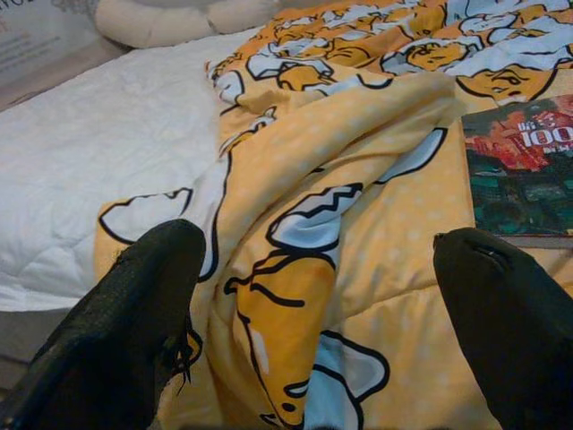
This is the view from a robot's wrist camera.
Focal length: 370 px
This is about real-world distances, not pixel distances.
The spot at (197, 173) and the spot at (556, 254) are 426 millimetres apart.
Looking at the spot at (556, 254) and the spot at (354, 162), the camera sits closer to the spot at (556, 254).
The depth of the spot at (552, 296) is 65 millimetres.
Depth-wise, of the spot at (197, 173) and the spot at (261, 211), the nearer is the spot at (261, 211).
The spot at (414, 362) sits 297 millimetres from the camera.
